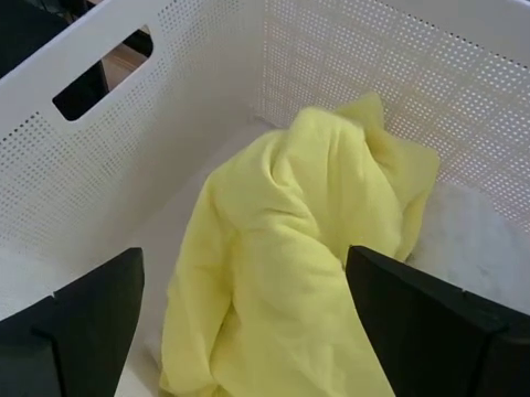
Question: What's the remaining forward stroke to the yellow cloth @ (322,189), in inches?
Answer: 4.2 in

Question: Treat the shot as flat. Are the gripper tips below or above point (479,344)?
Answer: above

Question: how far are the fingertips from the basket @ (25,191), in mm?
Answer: 185 mm

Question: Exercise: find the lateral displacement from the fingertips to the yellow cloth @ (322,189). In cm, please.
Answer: right: 5.2 cm

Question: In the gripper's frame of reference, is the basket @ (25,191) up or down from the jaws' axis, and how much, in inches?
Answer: down: 0.9 in

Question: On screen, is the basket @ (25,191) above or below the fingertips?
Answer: above

